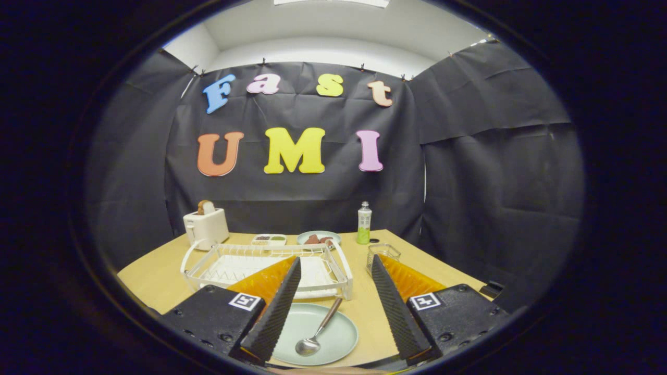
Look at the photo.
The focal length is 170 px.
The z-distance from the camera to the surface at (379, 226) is 106 cm.
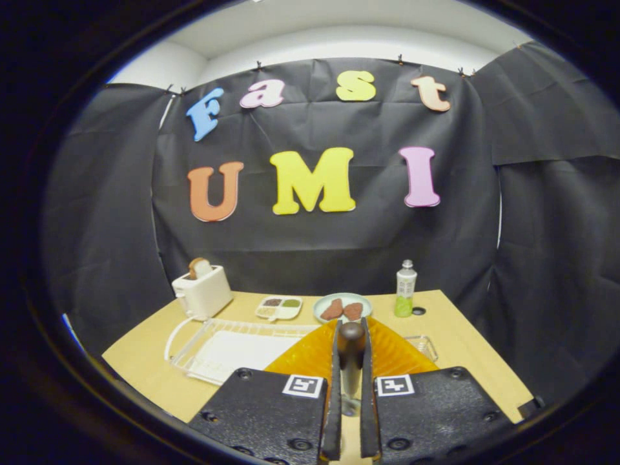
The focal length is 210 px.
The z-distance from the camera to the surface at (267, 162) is 85 cm.
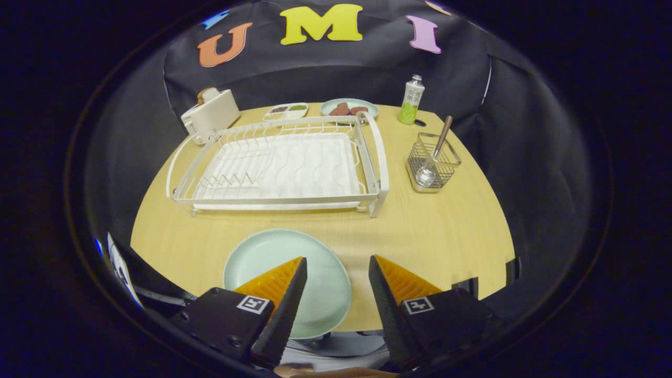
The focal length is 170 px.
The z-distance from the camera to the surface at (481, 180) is 37 cm.
